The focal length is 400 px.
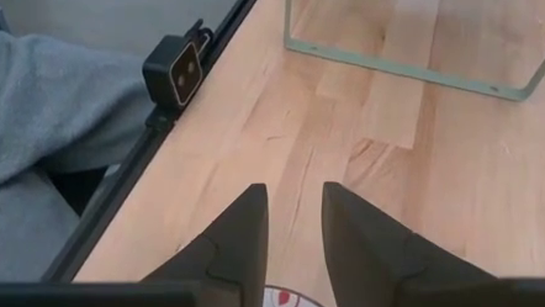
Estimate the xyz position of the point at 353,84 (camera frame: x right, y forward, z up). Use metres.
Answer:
(0.076, 0.378, 0.066)

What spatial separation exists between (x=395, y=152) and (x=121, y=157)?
48.8cm

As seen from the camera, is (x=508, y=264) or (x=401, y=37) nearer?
(x=508, y=264)

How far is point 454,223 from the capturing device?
0.30m

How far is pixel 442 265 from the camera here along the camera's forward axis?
0.07 meters

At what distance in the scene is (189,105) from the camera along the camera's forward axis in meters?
0.36

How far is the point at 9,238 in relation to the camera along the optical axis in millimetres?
494

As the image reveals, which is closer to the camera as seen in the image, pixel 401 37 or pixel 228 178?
pixel 228 178

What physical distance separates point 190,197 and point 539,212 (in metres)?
0.26

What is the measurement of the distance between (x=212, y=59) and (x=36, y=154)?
0.34 meters

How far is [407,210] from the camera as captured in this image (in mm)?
303

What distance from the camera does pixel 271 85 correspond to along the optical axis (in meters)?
0.38

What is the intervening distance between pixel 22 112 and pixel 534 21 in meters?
0.67

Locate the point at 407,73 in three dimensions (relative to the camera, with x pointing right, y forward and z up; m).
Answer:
(0.129, 0.385, 0.077)

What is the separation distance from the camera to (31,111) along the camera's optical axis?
1.894ft

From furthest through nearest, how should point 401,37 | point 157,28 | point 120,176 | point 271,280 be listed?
point 157,28
point 401,37
point 120,176
point 271,280

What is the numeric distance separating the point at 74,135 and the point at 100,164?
80 mm

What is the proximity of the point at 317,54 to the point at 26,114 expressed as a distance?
1.452 ft

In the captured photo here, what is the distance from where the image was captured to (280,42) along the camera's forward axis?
0.41m

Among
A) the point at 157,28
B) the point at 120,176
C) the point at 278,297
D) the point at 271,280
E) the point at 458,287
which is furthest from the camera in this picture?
the point at 157,28

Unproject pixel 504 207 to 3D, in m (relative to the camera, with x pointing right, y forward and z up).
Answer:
(0.173, 0.305, -0.040)

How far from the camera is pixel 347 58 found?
0.40 meters

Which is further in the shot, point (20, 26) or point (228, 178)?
point (20, 26)
